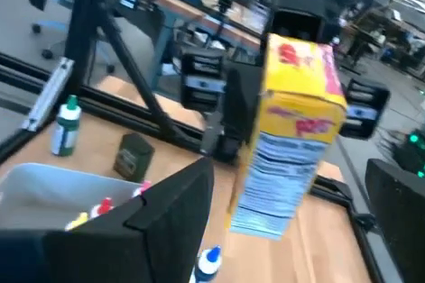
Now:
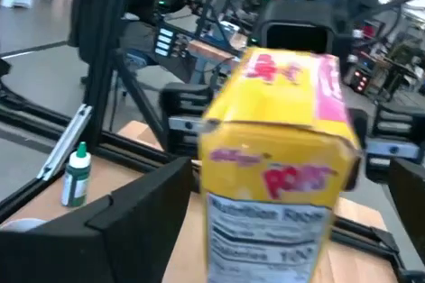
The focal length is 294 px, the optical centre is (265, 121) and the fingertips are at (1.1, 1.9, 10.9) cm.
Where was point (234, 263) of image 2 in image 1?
[266, 175]
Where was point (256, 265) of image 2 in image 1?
[279, 176]
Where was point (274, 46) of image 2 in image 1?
[279, 27]
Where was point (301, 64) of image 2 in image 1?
[314, 54]
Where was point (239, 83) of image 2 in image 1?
[276, 66]
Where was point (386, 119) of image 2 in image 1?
[356, 89]
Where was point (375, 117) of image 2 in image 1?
[348, 87]
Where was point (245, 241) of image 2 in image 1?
[277, 161]
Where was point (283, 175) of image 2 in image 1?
[306, 123]
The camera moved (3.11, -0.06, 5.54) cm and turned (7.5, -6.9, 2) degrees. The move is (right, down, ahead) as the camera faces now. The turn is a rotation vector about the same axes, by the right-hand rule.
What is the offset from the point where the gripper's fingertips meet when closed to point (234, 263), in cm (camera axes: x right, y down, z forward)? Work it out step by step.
Match in image 1: (266, 175)
Lens distortion: small
Corrected for the turn = (266, 175) rotated by (-7.5, 6.9, -2) degrees = (305, 216)
Shift in x = 305 - 234 = 71 px
Pixels from centre = 305 - 265 = 40 px
Depth = (focal length · move right - pixels from centre · move ahead) / shift = (294 · 3.11 - 40 · 5.54) / 71 = (914.34 - 221.6) / 71 = 692.74 / 71 = 9.8 cm
Right of the camera = (x - centre x) · depth / focal length = (234 - 265) · 9.8 / 294 = -1.0 cm
Down from the camera = (y - centre y) · depth / focal length = (263 - 121) · 9.8 / 294 = 4.7 cm
From the fingertips = (right, down, depth) - fingertips = (-1.0, 4.7, 9.8) - (1.1, 1.9, 10.9) = (-2.1, 2.8, -1.1) cm
Between the fingers? no
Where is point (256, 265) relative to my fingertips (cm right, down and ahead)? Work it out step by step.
Match in image 1: (279, 176)
Lens distortion: small
Corrected for the turn = (279, 176) rotated by (-7.5, 6.9, -2) degrees = (319, 217)
Shift in x = 319 - 256 = 63 px
Pixels from centre = 319 - 265 = 54 px
Depth = (focal length · move right - pixels from centre · move ahead) / shift = (294 · 3.11 - 54 · 5.54) / 63 = (914.34 - 299.16) / 63 = 615.18 / 63 = 9.8 cm
Right of the camera = (x - centre x) · depth / focal length = (256 - 265) · 9.8 / 294 = -0.3 cm
Down from the camera = (y - centre y) · depth / focal length = (265 - 121) · 9.8 / 294 = 4.8 cm
From the fingertips = (right, down, depth) - fingertips = (-0.3, 4.8, 9.8) - (1.1, 1.9, 10.9) = (-1.4, 2.9, -1.1) cm
Between the fingers? no
